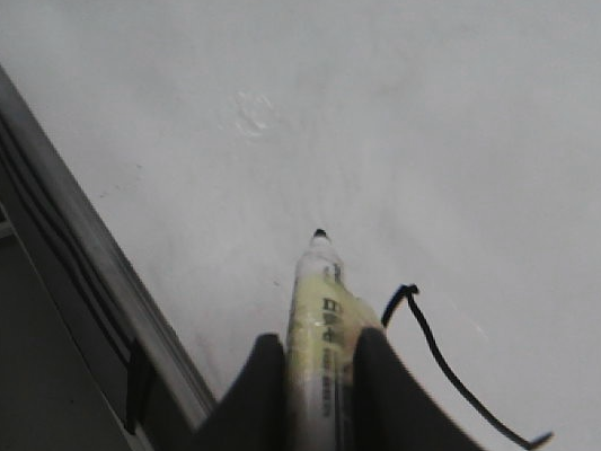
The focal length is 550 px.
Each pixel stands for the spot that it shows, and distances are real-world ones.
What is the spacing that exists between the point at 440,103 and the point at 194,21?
0.169 meters

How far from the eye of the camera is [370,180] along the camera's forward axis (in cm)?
29.4

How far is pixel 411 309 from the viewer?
0.902ft

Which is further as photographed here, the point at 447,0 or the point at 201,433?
the point at 447,0

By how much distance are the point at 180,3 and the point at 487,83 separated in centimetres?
20.3

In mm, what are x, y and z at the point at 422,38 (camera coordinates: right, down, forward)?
(65, -100, 295)

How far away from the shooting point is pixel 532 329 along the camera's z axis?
251 millimetres

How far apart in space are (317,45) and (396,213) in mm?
111

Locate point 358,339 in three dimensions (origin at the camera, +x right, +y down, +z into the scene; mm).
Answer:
(11, 22, 108)

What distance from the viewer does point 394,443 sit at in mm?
73

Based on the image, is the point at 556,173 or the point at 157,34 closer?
the point at 556,173

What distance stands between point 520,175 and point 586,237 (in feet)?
0.136

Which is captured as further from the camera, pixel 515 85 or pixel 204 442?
pixel 515 85

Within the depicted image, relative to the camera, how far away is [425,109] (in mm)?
288

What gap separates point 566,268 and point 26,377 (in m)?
1.137

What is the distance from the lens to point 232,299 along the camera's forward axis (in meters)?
0.314

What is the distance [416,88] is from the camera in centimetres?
29.2

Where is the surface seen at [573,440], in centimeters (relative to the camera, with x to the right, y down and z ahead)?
(11.9, 9.3, 23.8)

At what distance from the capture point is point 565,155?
258 mm

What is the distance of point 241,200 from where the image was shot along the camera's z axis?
322 mm

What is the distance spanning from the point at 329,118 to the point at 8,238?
1.196 m

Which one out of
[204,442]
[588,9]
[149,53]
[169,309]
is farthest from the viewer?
[149,53]

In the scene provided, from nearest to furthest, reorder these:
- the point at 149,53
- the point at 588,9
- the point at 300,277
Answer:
the point at 300,277 → the point at 588,9 → the point at 149,53
